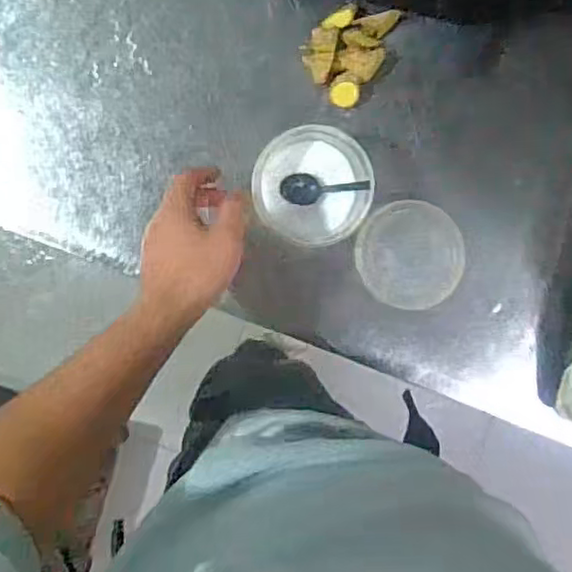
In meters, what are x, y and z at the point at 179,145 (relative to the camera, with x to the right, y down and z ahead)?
(-0.109, -0.147, 0.646)

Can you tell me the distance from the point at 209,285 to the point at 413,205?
25.5cm

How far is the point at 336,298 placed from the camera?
665 millimetres

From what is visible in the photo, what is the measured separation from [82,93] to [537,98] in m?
0.470

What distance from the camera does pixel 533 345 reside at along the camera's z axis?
68.0 cm

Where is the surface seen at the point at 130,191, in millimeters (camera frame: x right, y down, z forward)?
(-157, -99, 645)

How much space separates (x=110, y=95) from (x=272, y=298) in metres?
0.265

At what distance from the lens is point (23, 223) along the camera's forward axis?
2.090ft

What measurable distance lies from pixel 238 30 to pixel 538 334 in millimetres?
446

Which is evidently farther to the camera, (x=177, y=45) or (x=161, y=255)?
(x=177, y=45)

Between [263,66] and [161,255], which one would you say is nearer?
[161,255]

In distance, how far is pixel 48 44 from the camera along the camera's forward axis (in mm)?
622

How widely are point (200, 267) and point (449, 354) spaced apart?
0.989 feet

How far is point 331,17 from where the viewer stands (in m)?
0.625

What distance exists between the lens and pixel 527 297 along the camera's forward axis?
2.233ft

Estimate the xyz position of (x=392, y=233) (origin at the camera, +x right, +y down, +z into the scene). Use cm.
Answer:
(11.0, -5.7, 65.7)

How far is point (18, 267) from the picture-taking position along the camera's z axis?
1464mm

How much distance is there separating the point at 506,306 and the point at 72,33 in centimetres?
53.2

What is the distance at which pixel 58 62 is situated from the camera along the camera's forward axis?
624mm

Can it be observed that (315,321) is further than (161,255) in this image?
Yes

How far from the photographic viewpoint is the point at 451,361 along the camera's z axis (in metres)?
0.675
